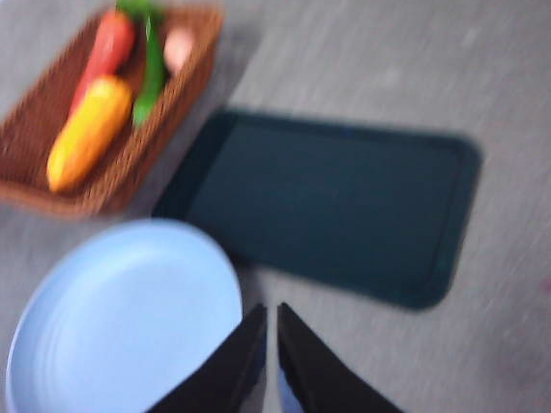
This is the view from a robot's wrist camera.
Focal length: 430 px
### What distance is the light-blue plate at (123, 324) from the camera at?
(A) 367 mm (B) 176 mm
A

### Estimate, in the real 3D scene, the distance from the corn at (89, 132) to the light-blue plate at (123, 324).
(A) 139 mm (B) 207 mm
B

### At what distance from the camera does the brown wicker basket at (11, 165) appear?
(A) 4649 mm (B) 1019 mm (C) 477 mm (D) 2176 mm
C

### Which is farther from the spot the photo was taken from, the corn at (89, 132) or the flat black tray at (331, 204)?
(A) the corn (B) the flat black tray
A

